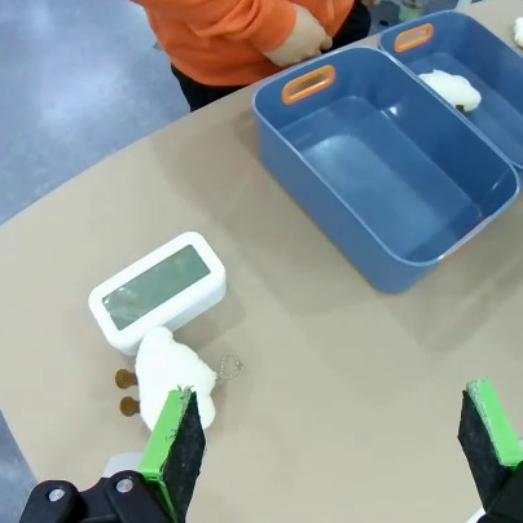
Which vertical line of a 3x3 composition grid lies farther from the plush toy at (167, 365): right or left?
right
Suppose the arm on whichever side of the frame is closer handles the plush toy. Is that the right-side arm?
no
